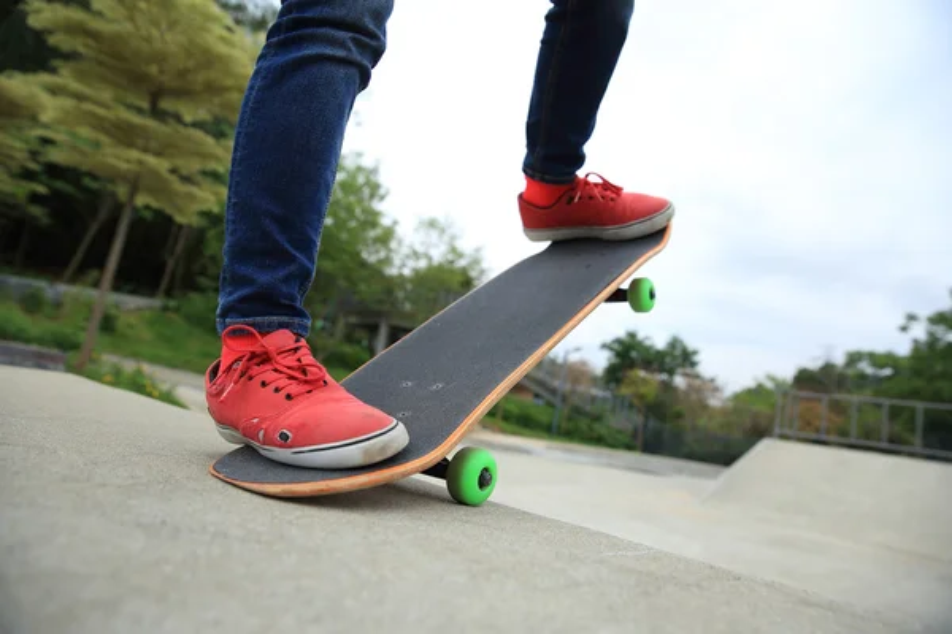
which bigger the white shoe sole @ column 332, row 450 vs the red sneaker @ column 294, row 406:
red sneaker
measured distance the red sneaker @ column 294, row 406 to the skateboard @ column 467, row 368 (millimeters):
341
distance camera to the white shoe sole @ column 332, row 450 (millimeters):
939
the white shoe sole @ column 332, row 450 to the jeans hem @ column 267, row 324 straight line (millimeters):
206
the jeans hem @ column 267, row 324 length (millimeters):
125
